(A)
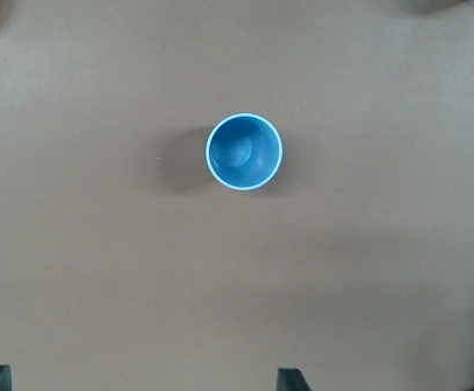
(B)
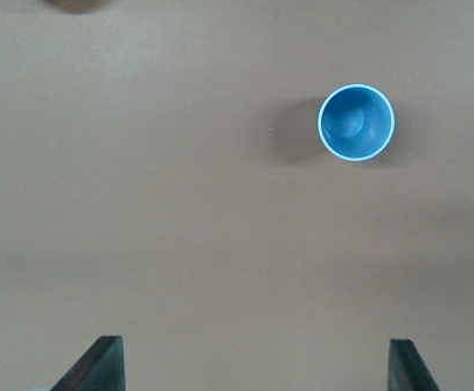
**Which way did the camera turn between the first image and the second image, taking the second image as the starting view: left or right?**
right

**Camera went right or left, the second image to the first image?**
right

